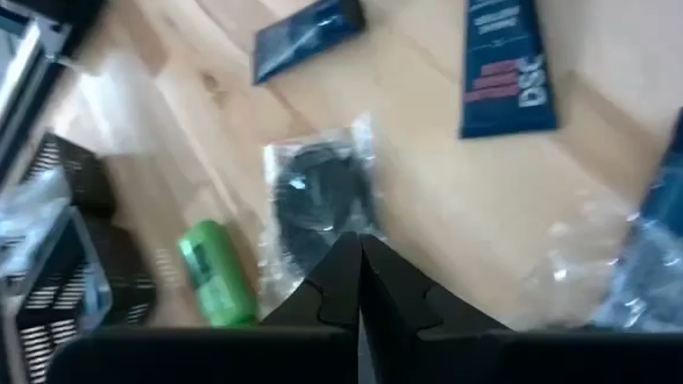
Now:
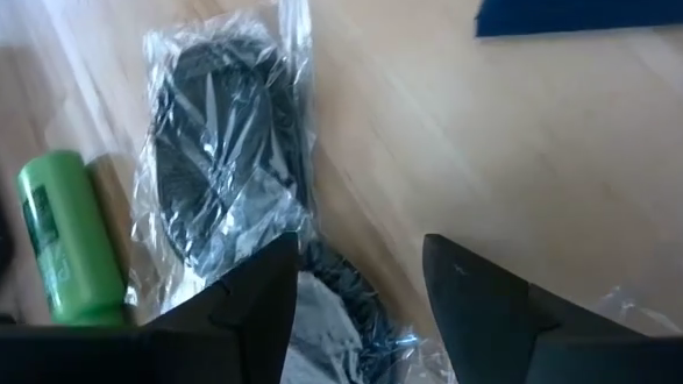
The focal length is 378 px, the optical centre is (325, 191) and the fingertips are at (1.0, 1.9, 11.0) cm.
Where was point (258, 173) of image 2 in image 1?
[348, 223]
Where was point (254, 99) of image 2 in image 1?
[342, 179]
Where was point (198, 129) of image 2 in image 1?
[305, 200]
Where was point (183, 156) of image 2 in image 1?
[297, 217]
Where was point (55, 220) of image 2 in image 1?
[209, 265]
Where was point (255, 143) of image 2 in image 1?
[345, 206]
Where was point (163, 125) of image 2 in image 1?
[282, 199]
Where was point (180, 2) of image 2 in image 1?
[286, 125]
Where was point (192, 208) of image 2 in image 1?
[308, 248]
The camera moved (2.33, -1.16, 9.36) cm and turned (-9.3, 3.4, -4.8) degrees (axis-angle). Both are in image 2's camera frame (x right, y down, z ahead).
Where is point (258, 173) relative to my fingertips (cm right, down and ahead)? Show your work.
Same point in image 1: (348, 223)
Lens distortion: small
Corrected for the turn = (348, 223) rotated by (9.3, -3.4, 4.8) degrees = (325, 162)
Disparity in x = 325 - 258 = 67 px
Pixels from centre = 325 - 325 = 0 px
Depth = (focal length * move right - pixels from centre * move ahead) / disparity = (378 * 2.33 - 0 * 9.36) / 67 = (880.74 - 0) / 67 = 880.74 / 67 = 13.1 cm
Right of the camera = (x - centre x) * depth / focal length = (258 - 325) * 13.1 / 378 = -2.3 cm
Down from the camera = (y - centre y) * depth / focal length = (173 - 191) * 13.1 / 378 = -0.6 cm
From the fingertips = (right, down, depth) - fingertips = (-2.3, -0.6, 13.1) - (1.0, 1.9, 11.0) = (-3.3, -2.5, 2.1) cm
If I closed now, would that point be between the fingertips? no
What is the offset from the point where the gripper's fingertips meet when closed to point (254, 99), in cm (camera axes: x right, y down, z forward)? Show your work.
Same point in image 1: (342, 179)
Lens distortion: small
Corrected for the turn = (342, 179) rotated by (9.3, -3.4, 4.8) degrees = (323, 117)
Disparity in x = 323 - 254 = 69 px
Pixels from centre = 323 - 325 = -2 px
Depth = (focal length * move right - pixels from centre * move ahead) / disparity = (378 * 2.33 - (-2) * 9.36) / 69 = (880.74 - (-18.72)) / 69 = 899.46 / 69 = 13.0 cm
Right of the camera = (x - centre x) * depth / focal length = (254 - 325) * 13.0 / 378 = -2.4 cm
Down from the camera = (y - centre y) * depth / focal length = (99 - 191) * 13.0 / 378 = -3.2 cm
From the fingertips = (right, down, depth) - fingertips = (-2.4, -3.2, 13.0) - (1.0, 1.9, 11.0) = (-3.4, -5.1, 2.0) cm
If I closed now, would that point be between the fingertips? no
